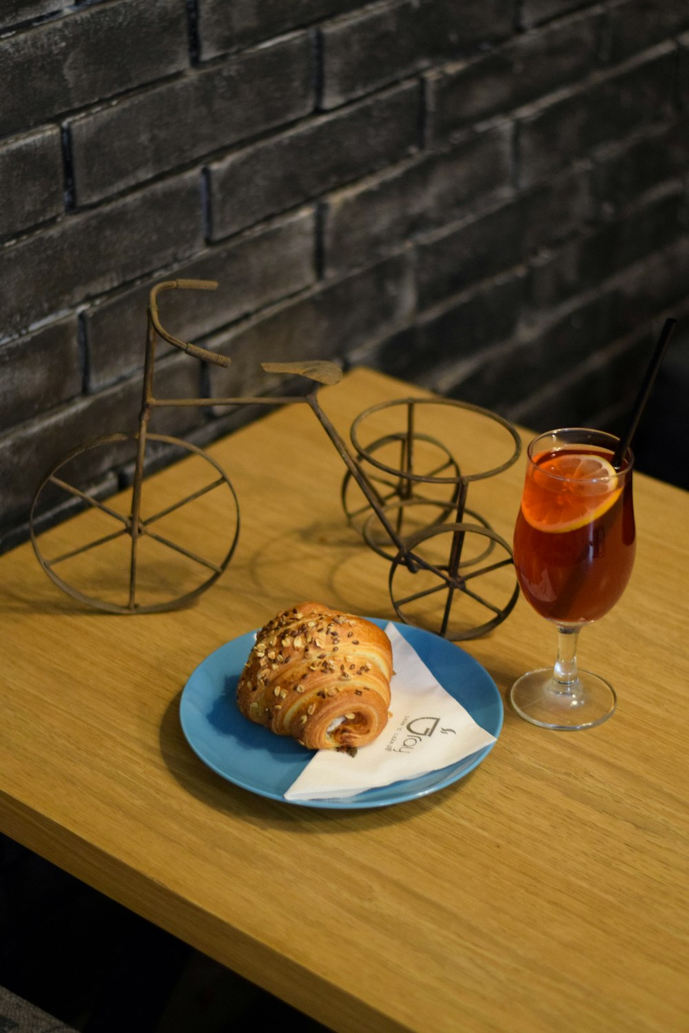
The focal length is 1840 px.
<question>Does a 1 inch opening suffice to grasp the stemmed glass across its width?</question>
<answer>no</answer>
<question>Would you mind estimating how wide the white paper napkin is in inches?</question>
<answer>4.6 inches</answer>
<question>How far away from the viewer does the white paper napkin sit in inches?</question>
<answer>43.8 inches</answer>
<question>How much is the distance from the painted brick at [191, 118] to the metal bicycle sculpture at [360, 474] in inches?</question>
<answer>13.4 inches</answer>
<question>Which has the larger depth value, the stemmed glass or the painted brick at [191, 118]?</question>
<answer>the painted brick</answer>
<question>Could you estimate how far the metal bicycle sculpture is from the camera in inches?</question>
<answer>47.5 inches</answer>
<question>How long is the stemmed glass, as best you can tell in inches?</question>
<answer>7.2 inches</answer>
